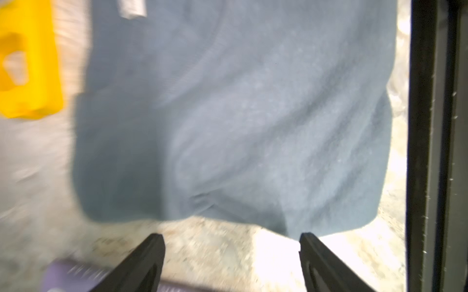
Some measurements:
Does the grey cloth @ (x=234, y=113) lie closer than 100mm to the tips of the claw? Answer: yes
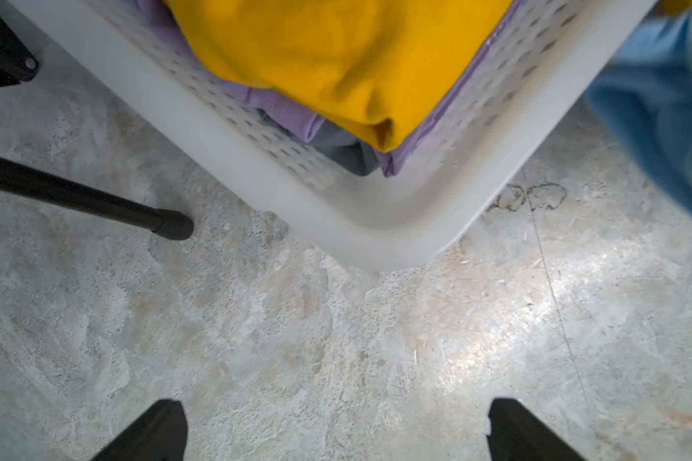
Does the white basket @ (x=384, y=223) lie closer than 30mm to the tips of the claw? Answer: no
